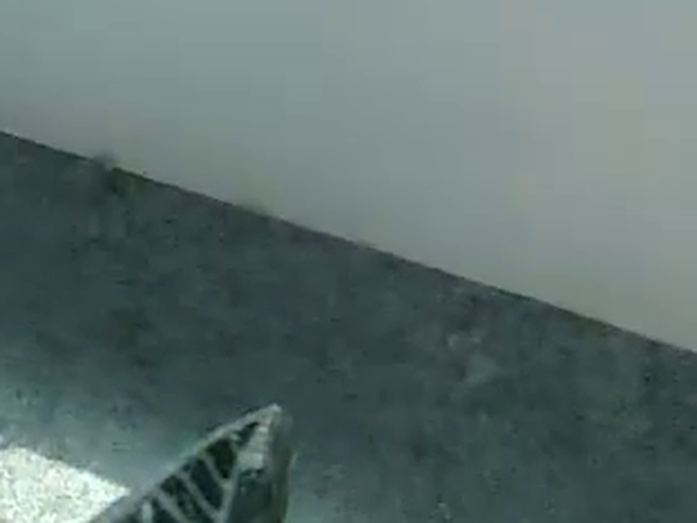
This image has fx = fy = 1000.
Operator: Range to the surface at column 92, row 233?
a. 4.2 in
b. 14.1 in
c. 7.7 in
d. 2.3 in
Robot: b
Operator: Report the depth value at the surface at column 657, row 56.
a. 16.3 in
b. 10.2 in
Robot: b
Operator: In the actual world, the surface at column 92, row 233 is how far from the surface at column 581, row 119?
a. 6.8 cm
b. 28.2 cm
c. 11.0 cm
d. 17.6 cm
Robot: d
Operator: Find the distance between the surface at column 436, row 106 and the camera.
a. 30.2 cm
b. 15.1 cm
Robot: a
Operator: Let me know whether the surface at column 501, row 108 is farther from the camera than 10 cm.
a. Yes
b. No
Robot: a
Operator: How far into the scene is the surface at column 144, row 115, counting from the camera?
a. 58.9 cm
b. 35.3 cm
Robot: b
